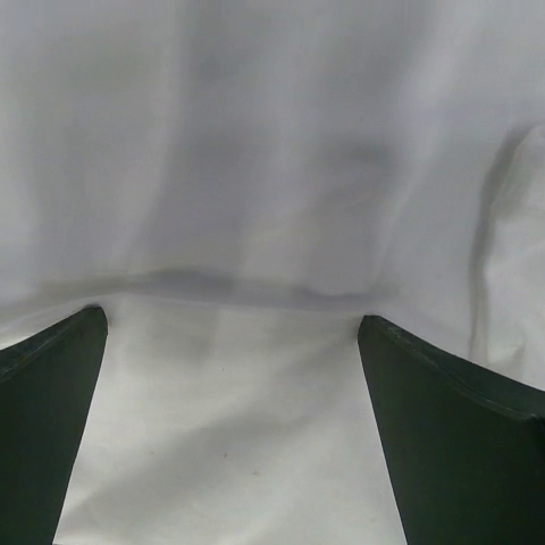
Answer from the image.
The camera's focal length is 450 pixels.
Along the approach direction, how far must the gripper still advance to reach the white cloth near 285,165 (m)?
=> 0.022 m
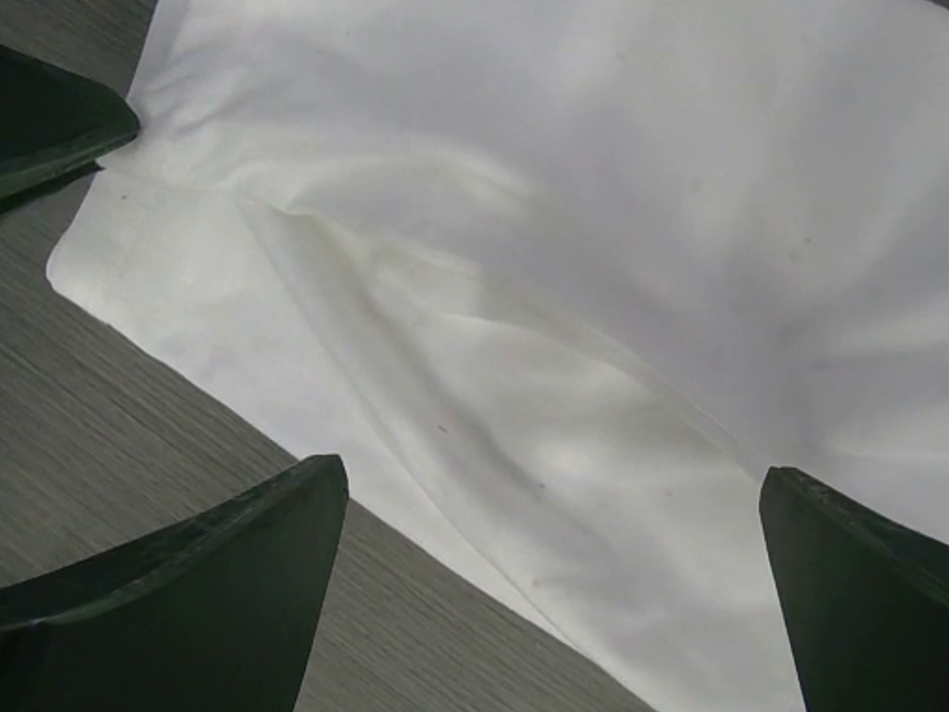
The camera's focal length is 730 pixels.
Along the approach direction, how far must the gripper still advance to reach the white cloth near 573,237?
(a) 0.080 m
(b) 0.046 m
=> (a) 0.080 m
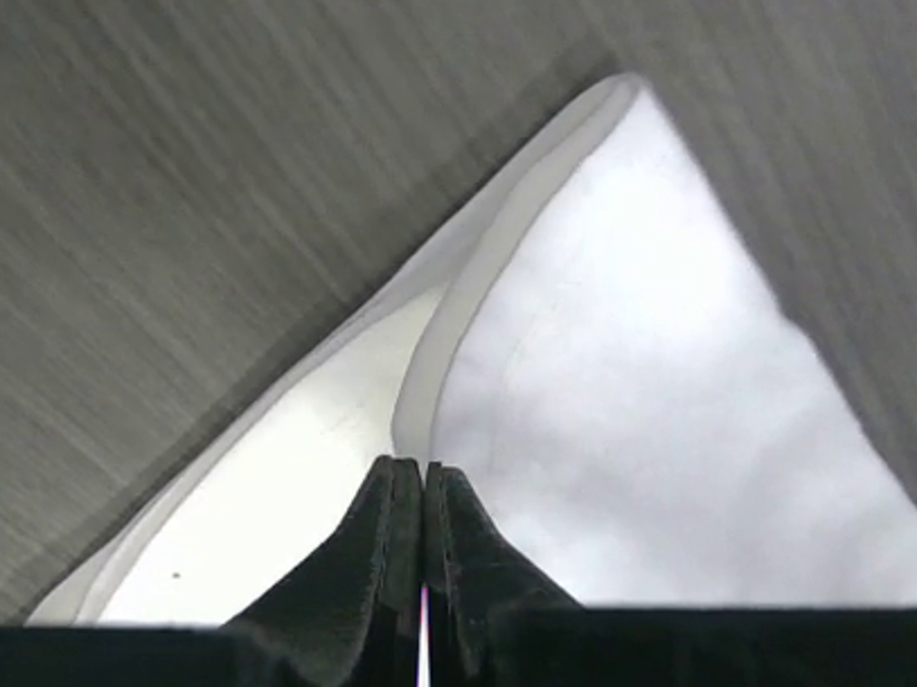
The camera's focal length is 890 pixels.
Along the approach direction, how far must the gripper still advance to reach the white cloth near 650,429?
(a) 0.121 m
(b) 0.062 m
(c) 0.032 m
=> (b) 0.062 m
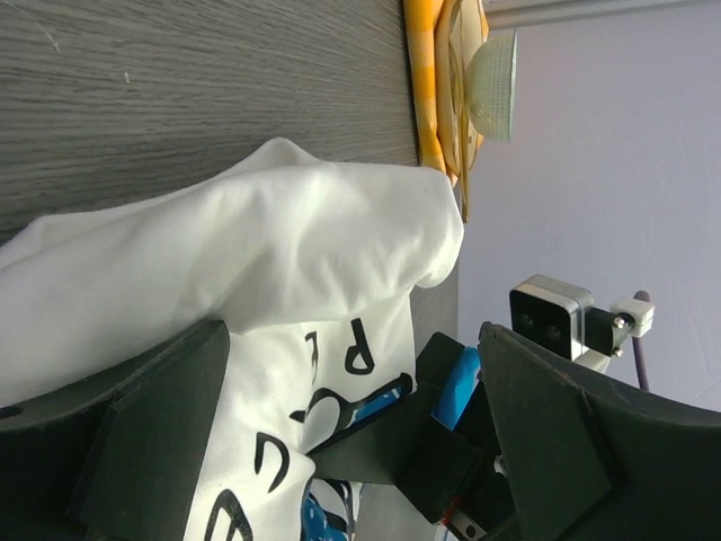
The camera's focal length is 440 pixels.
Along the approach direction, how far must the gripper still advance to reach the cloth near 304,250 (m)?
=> 0.016 m
